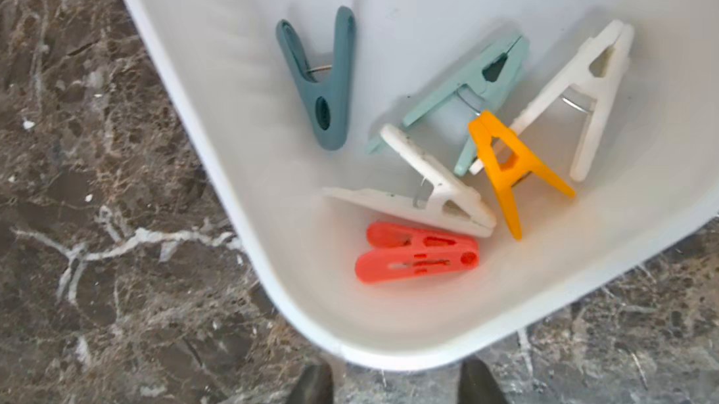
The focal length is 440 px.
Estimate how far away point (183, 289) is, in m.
0.226
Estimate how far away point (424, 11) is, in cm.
19.8
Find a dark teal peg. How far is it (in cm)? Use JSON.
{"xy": [327, 96], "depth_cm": 19.1}
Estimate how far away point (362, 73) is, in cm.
20.3
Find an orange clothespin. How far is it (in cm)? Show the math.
Location: (411, 251)
Edges: (363, 254), (473, 239)
Size in pixels = √((473 - 363)² + (254 - 239)²) = 111 px
True size ≈ 4.4 cm
Depth = focal length × true size / size in pixels = 440 × 4.4 / 111 = 17.4 cm
